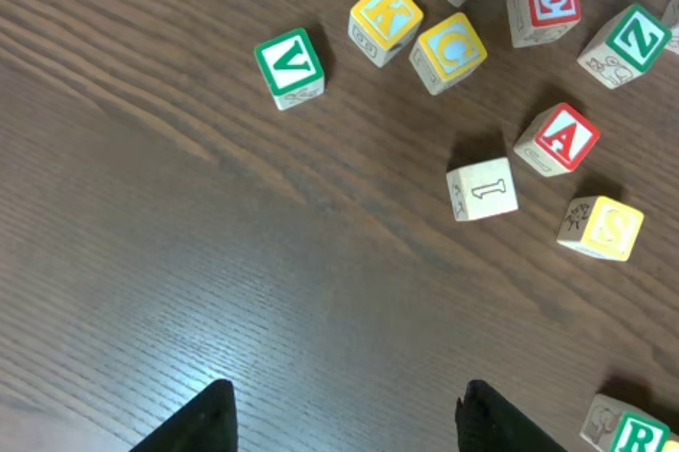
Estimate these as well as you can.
How far would my fingertips travel in a straight line to get to the yellow-faced cube seen at x=598, y=231 in mm? Format: JSON
=> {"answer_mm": 226}
How far would my fingertips travel in a straight line to get to the block seen at x=624, y=48 in mm? Format: JSON
=> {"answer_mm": 271}
